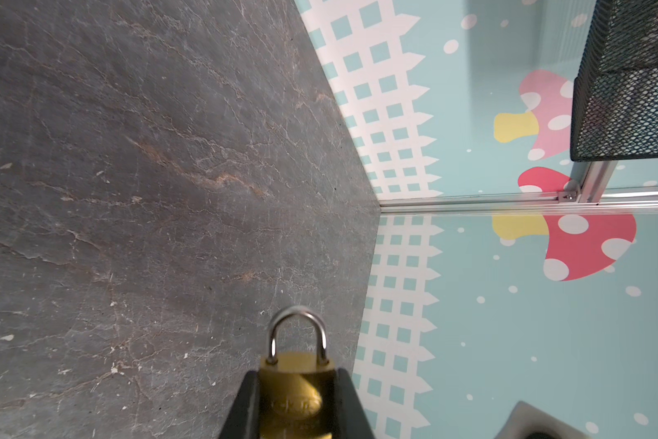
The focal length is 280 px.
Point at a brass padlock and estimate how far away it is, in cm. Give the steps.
Location: (296, 375)
Edges: (259, 375), (334, 375)
Size in the image = 334 - 259 = 75 px
Actual size ≈ 2.4 cm
Distance from the camera = focal length · actual size / size in the image = 280 · 2.4 / 75 = 9.0 cm
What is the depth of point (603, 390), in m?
0.47
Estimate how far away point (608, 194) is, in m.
0.57
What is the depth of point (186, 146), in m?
0.27
